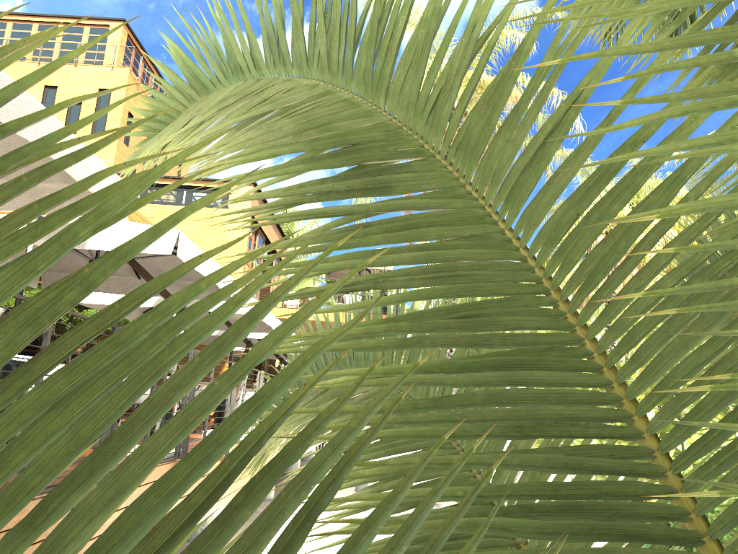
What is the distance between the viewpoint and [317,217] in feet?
2.72

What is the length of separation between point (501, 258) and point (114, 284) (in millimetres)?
7494

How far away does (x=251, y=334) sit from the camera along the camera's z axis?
11.8 meters

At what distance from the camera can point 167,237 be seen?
17.0ft

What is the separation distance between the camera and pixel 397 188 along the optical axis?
33.6 inches

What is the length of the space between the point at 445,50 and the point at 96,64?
113 ft

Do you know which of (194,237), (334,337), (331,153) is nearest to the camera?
(334,337)

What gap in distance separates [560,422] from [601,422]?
4 centimetres

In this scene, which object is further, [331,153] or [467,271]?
[331,153]

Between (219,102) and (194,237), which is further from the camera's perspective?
(194,237)

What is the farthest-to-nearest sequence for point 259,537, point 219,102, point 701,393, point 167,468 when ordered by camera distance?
point 167,468, point 219,102, point 701,393, point 259,537

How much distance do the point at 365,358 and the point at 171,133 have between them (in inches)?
30.4

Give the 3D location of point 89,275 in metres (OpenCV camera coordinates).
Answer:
(-0.19, 0.01, 0.44)

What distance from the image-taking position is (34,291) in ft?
42.4

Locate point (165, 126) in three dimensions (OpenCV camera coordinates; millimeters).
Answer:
(-623, -423, 1956)

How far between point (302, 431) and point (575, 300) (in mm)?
367

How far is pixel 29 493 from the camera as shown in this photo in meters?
0.35

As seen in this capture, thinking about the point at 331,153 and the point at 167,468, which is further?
the point at 167,468

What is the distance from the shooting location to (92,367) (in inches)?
16.3

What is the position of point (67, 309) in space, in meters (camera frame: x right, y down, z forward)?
(-0.20, 0.03, 0.43)

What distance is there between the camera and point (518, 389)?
1.99ft

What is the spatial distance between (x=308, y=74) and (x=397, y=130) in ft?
1.26

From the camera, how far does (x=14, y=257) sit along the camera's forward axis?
6.91 meters
